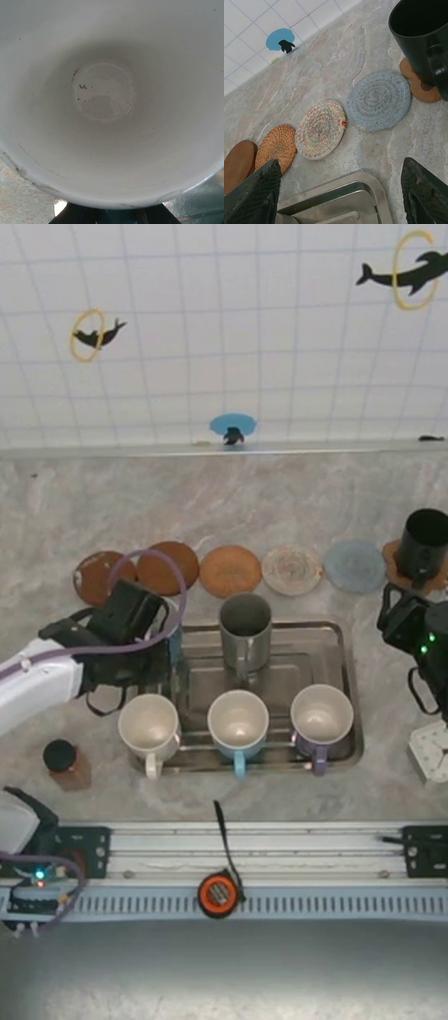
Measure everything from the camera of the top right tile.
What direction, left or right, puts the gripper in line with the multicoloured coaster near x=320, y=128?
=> left
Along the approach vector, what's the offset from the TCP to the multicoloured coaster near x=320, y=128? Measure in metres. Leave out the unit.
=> 0.231
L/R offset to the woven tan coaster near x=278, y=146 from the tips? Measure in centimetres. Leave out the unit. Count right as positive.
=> -11.4
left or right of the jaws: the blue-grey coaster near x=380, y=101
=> right
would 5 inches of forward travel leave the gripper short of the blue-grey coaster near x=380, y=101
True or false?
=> true
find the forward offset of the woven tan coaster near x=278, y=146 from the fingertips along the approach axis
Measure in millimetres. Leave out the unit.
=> 250
